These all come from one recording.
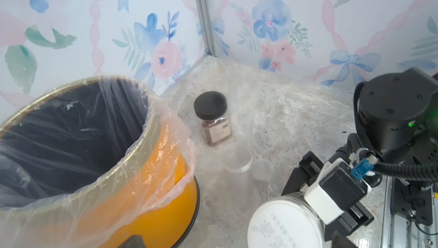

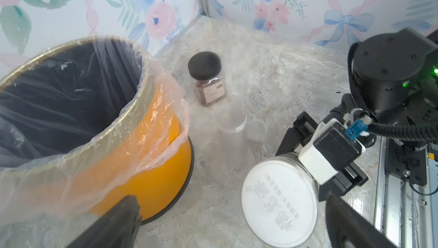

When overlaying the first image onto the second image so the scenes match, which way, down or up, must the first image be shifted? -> up
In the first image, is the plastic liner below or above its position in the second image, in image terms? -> below
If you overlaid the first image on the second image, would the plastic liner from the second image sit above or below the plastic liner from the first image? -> above
